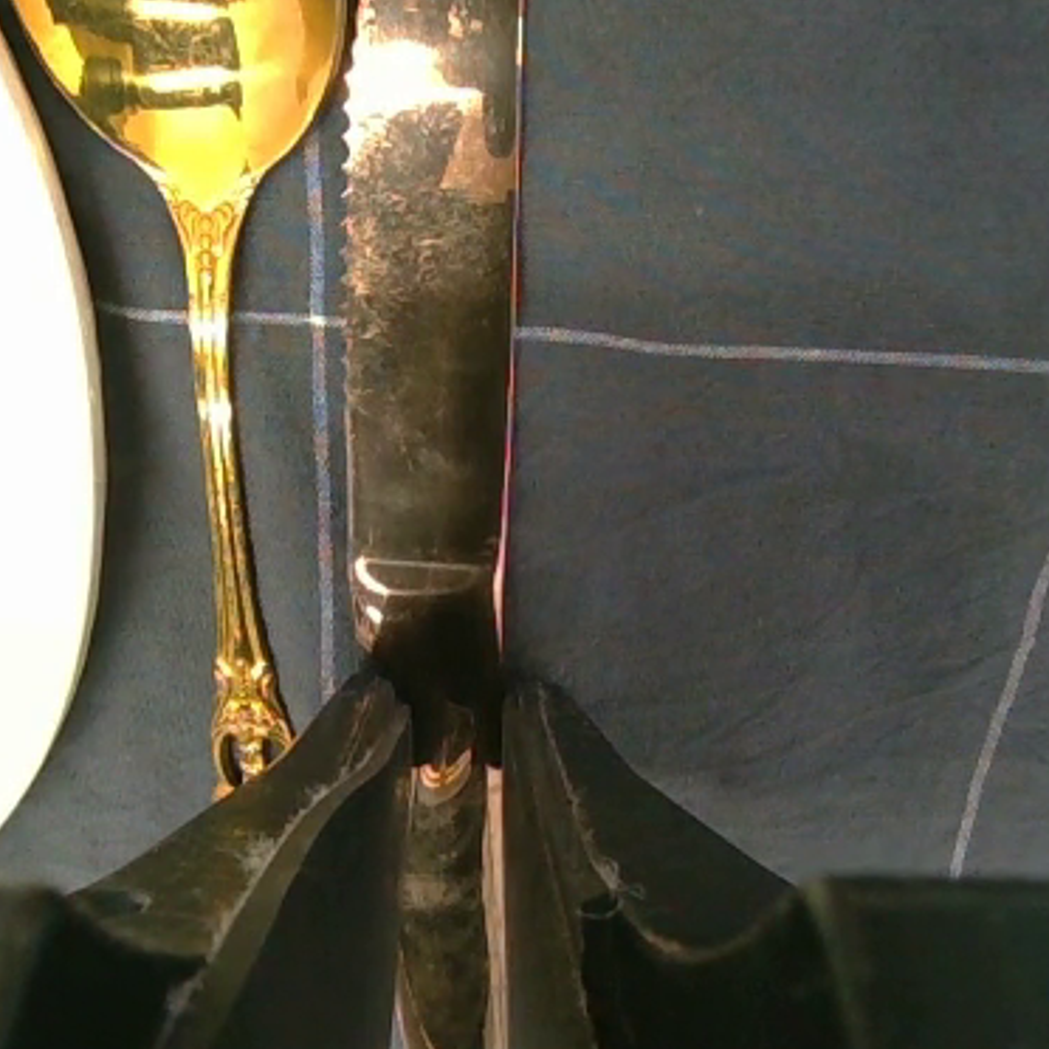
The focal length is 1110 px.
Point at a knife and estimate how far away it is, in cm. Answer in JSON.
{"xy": [441, 1], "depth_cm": 10.9}
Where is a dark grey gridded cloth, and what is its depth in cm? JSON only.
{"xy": [948, 461], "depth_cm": 12.7}
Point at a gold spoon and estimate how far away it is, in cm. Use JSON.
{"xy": [184, 15], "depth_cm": 10.3}
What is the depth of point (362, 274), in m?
0.123
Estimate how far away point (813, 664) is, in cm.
14.0
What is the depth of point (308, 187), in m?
0.123
